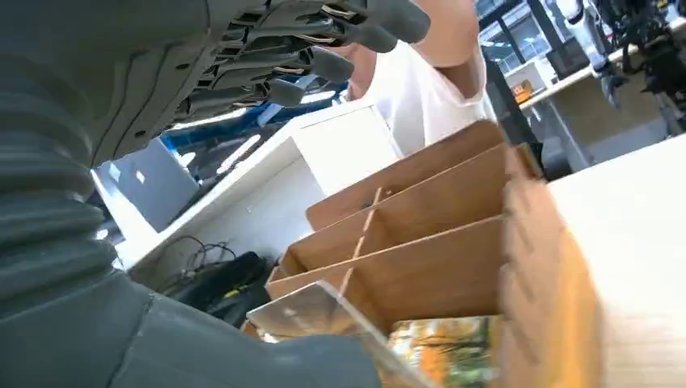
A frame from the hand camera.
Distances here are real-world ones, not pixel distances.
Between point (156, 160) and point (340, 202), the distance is 429 mm.
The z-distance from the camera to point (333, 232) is 265 mm.
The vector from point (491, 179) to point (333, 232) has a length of 121 mm.
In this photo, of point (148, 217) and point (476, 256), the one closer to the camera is point (476, 256).
